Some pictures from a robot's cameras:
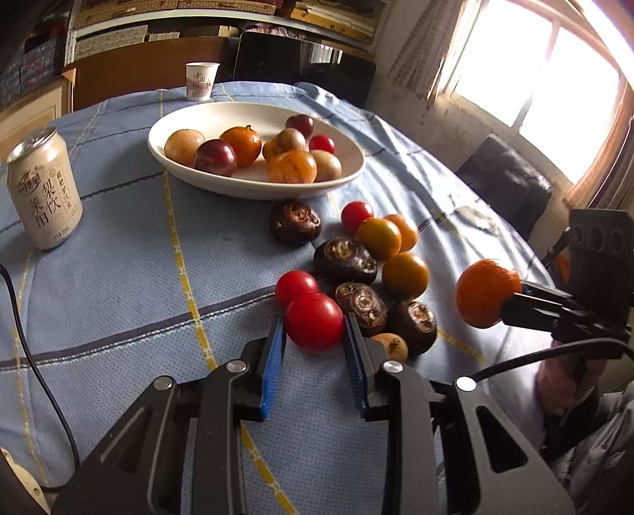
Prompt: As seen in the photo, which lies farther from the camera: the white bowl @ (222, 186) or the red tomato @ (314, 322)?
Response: white bowl

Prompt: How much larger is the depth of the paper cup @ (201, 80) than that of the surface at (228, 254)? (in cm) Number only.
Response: 17.9

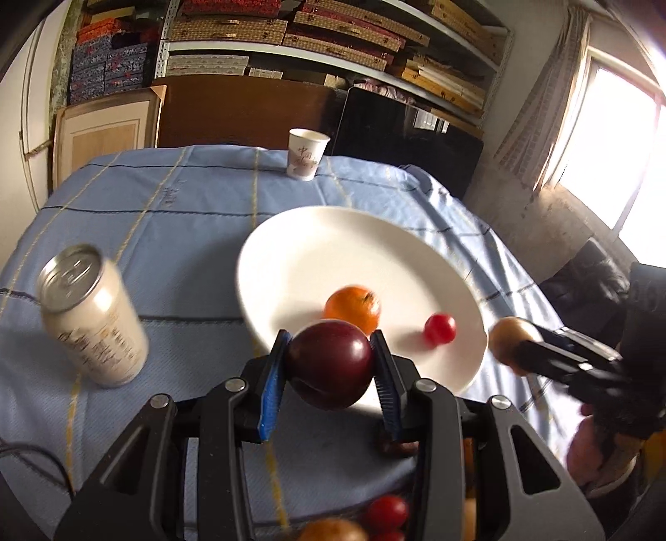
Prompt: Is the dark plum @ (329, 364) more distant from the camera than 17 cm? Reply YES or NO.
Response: NO

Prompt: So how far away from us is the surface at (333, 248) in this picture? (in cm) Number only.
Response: 30.4

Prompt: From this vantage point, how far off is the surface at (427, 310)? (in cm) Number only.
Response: 27.1

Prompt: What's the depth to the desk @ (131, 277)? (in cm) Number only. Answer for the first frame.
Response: 13.3

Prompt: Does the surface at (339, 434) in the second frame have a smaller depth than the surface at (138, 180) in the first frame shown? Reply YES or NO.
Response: YES

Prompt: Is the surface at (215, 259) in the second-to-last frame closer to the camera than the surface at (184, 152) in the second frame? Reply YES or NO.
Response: YES

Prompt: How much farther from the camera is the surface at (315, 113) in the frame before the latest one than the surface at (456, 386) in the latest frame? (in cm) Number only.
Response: 29.8

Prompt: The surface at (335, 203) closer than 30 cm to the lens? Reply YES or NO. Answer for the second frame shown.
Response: NO

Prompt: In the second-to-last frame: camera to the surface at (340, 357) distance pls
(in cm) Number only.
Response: 14.1

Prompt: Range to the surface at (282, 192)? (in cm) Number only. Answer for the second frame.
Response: 39.1

